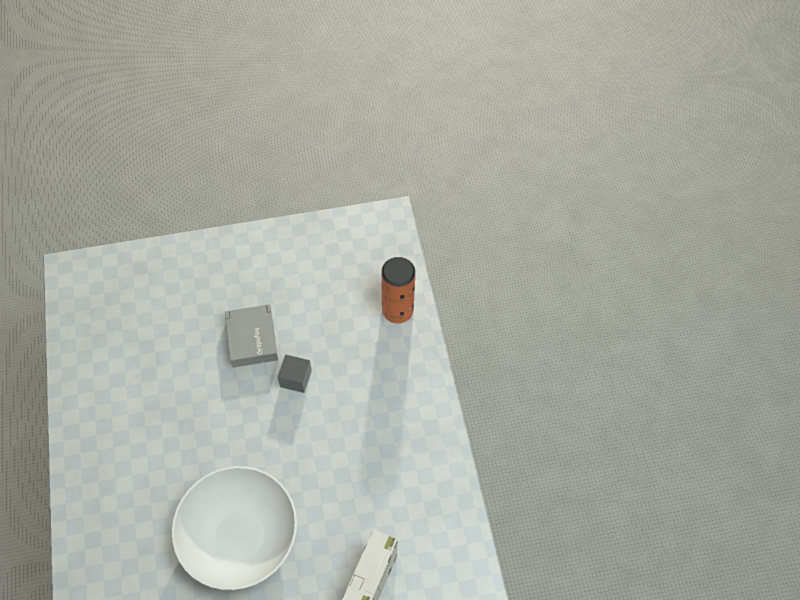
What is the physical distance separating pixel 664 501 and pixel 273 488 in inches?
42.67

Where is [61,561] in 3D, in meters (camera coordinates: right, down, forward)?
(-0.492, 0.380, 1.373)

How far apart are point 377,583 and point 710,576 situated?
3.503 feet

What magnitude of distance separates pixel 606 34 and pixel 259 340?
1.738 meters

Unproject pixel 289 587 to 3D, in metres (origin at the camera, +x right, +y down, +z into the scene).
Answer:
(-0.159, 0.414, 1.359)

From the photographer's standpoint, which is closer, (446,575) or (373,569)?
(373,569)

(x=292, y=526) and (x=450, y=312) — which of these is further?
(x=450, y=312)

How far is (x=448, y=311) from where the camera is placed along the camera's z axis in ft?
7.685

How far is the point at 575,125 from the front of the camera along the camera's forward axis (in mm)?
2621

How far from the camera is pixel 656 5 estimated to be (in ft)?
9.311

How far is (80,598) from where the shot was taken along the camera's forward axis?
4.426 feet

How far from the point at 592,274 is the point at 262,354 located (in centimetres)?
115.1

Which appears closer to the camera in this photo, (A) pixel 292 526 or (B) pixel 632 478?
(A) pixel 292 526

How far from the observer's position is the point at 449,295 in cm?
236.4

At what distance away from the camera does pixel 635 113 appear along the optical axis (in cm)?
264.3

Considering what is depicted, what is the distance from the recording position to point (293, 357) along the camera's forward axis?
1.486 meters

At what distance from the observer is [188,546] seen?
135.7cm
